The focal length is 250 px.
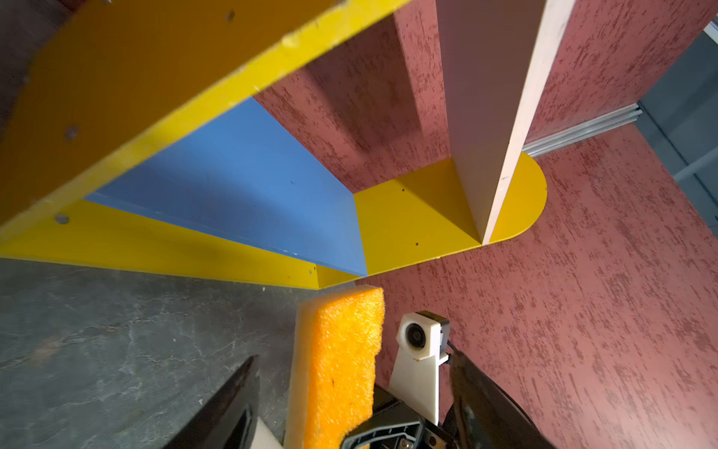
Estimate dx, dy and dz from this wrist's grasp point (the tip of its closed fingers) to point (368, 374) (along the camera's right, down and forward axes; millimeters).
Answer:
(9, 44, 76)

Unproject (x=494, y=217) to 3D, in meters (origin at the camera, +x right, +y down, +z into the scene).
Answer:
(0.195, -0.007, 0.357)

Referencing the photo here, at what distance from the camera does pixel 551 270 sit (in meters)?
0.726

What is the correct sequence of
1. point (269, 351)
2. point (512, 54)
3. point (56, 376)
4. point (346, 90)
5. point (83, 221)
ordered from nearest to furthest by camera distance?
1. point (512, 54)
2. point (56, 376)
3. point (83, 221)
4. point (269, 351)
5. point (346, 90)

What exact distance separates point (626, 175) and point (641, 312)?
1.150 ft

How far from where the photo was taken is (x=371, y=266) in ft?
1.925

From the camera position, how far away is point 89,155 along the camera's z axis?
14.0cm

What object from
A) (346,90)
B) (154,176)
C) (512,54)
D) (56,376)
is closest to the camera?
(512,54)

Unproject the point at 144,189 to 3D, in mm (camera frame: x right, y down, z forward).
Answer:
(-155, -23, 185)

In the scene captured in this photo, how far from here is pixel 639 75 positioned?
2.003 feet

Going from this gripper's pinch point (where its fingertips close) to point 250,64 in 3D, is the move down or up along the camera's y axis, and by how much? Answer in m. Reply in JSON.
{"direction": "up", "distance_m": 0.112}

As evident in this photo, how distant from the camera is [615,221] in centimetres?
70.0

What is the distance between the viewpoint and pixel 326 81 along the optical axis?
1.537 feet

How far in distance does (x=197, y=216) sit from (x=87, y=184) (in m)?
0.078

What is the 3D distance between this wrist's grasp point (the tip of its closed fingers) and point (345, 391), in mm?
71

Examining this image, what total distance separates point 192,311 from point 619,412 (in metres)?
0.944

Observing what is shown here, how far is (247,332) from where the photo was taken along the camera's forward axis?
40.8cm

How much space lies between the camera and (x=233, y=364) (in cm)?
36.9

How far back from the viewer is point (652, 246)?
0.659 m

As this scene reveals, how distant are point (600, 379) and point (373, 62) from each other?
2.877 feet

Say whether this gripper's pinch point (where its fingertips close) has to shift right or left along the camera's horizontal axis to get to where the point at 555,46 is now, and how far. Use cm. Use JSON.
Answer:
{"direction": "right", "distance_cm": 9.8}

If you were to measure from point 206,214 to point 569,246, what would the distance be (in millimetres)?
900

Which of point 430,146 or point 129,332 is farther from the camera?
point 430,146

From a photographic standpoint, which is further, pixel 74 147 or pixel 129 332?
pixel 129 332

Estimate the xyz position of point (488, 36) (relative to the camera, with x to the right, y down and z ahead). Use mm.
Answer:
(91, -120, 174)

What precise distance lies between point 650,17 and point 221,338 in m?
0.905
